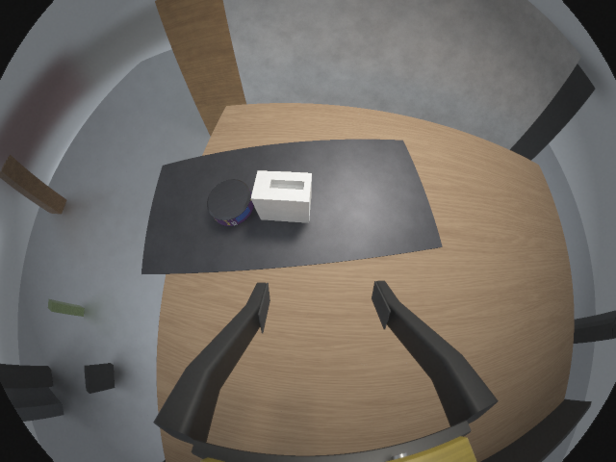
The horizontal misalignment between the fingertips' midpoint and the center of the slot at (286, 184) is 7 inches.
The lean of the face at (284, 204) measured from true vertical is 2°.
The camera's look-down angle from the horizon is 69°.
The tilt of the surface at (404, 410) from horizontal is 0°.
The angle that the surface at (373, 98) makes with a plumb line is 0°.
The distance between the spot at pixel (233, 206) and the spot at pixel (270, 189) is 3 inches.
